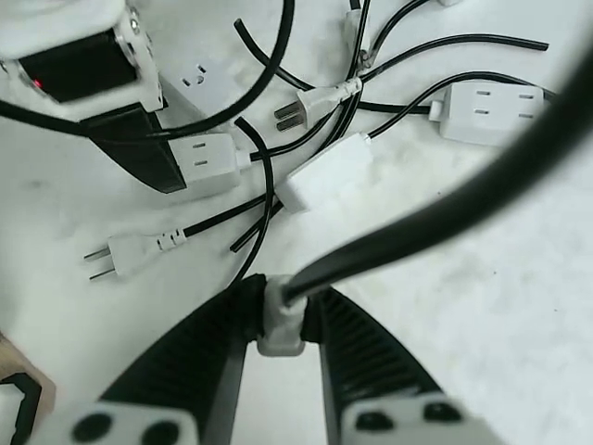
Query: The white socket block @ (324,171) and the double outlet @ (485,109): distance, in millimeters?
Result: 94 millimeters
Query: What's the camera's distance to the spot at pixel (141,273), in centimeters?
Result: 22.4 centimeters
